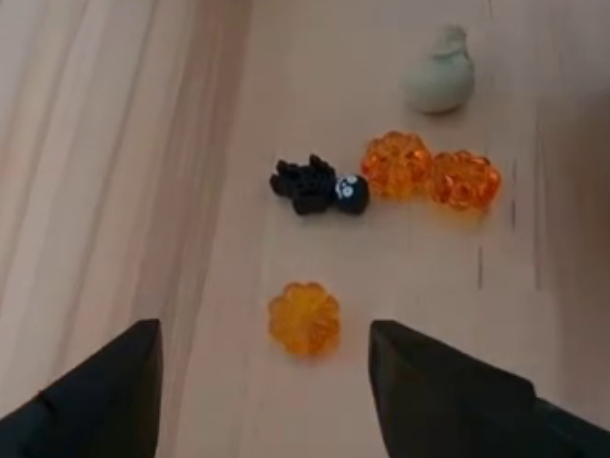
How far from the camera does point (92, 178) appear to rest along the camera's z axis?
0.239 m

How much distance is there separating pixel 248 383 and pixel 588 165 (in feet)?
0.432

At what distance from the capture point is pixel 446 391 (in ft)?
0.265

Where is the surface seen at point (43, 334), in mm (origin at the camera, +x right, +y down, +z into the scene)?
(-98, 39, 210)

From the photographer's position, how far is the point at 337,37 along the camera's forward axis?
0.250 meters

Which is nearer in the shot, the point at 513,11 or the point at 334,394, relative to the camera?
the point at 334,394

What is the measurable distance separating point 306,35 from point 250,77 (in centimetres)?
3.0

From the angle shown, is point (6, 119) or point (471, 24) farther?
point (6, 119)

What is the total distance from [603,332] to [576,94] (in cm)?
8.5

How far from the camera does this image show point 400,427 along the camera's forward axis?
94 mm

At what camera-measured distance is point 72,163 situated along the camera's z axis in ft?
0.800

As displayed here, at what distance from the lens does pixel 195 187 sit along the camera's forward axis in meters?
0.228

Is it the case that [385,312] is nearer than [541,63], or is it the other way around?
[385,312]

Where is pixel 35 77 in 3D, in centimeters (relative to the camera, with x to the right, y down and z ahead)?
(-12.9, -7.3, 27.2)

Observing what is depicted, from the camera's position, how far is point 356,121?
229 mm

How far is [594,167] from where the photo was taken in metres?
0.206

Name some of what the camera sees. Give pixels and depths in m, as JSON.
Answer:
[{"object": "small orange pumpkin-shaped bead", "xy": [305, 317], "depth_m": 0.186}, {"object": "tiny black spider-like toy", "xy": [319, 189], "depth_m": 0.209}]
